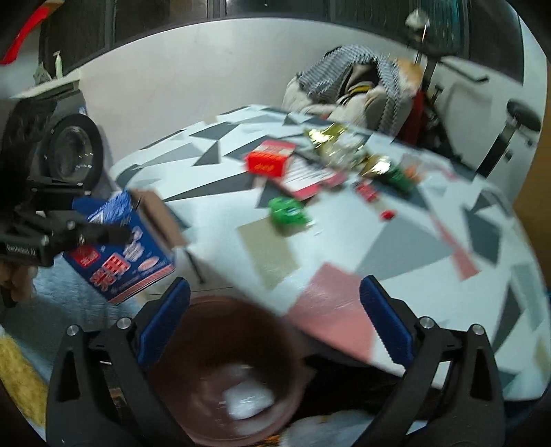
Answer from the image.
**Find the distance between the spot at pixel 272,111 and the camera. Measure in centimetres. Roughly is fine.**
68 cm

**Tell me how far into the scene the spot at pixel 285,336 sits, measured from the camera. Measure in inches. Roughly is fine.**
11 in

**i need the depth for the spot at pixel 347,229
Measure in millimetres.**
240 mm

